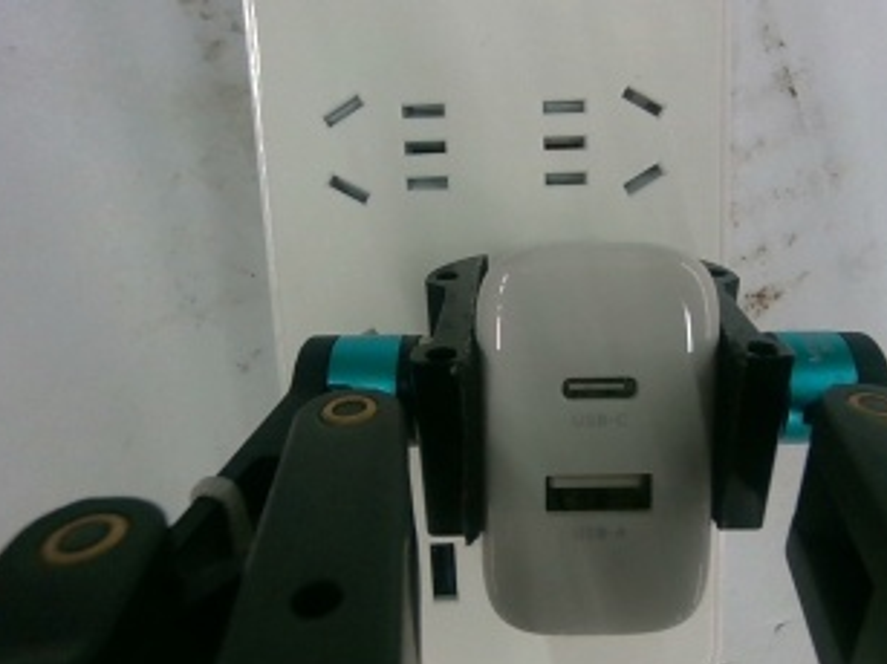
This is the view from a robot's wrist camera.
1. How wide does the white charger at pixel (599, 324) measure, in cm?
3.1cm
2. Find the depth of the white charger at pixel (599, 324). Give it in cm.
8.6cm
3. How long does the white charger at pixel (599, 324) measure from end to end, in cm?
5.7cm
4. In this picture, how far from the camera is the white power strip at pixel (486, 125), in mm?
113mm
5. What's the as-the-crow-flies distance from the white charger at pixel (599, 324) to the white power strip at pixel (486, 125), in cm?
4.8cm
